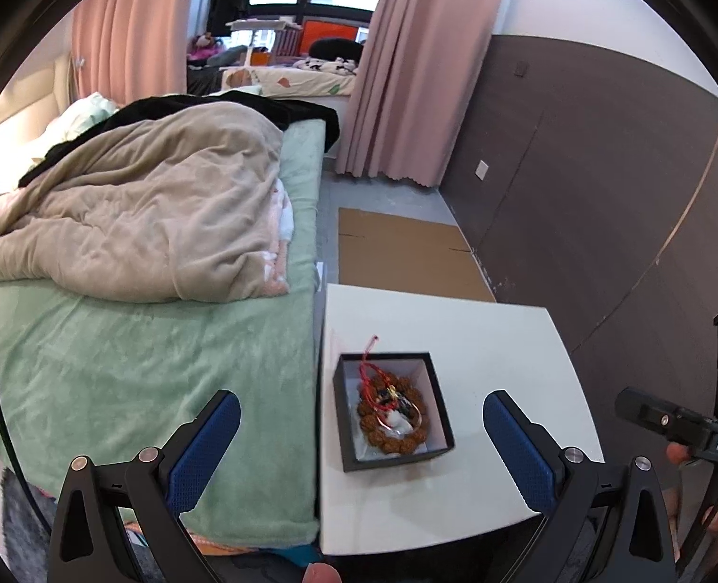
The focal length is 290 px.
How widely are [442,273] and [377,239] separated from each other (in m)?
0.337

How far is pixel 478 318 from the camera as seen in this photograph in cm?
45.9

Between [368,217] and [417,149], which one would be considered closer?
[368,217]

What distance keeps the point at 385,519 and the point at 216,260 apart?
1.231 ft

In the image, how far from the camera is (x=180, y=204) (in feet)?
1.384

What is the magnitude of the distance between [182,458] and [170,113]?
0.798 m

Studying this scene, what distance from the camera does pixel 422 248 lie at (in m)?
1.360

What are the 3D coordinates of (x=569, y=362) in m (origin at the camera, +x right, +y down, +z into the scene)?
(0.387, 0.124, 0.420)

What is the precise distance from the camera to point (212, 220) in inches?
15.95

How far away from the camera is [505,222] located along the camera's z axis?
1158mm

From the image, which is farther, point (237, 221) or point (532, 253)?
point (532, 253)

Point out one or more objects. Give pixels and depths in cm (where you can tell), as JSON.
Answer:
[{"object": "bed", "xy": [146, 357], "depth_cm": 29.3}, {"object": "black jewelry box", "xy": [385, 460], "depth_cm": 23.1}, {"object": "beige comforter", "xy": [160, 215], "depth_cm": 38.6}, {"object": "red cord", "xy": [366, 379]}, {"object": "bench", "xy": [500, 338], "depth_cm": 43.6}, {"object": "brown bead bracelet", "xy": [396, 428]}]

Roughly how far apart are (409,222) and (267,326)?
1262 mm

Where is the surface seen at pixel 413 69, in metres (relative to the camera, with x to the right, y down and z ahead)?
(0.293, -1.217, 1.226)

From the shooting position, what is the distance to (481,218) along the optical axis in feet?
4.435

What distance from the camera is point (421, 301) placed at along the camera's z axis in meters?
0.460

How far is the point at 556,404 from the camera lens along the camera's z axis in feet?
1.176
